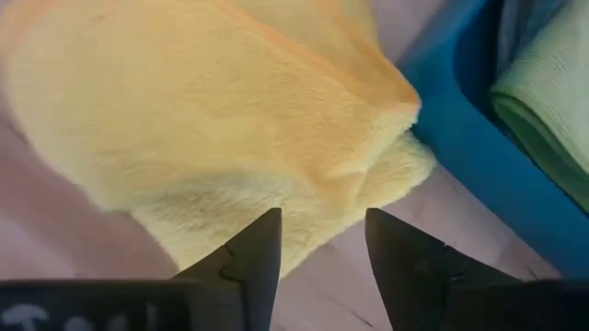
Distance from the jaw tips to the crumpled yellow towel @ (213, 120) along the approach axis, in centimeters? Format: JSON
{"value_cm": 4.5}
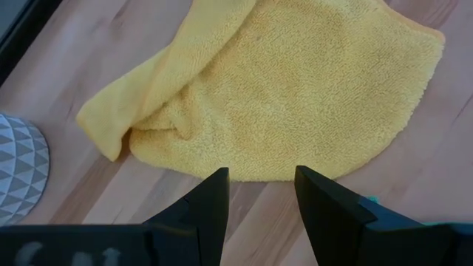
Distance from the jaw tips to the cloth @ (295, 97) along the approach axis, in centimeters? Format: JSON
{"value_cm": 11.5}
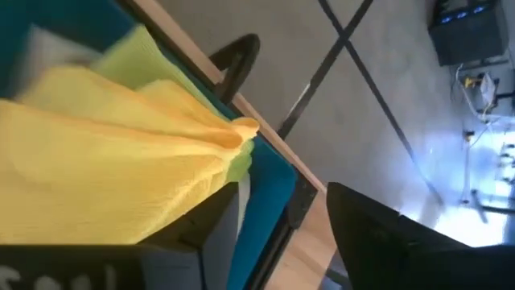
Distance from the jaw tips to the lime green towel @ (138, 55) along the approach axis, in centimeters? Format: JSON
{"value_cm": 9.3}
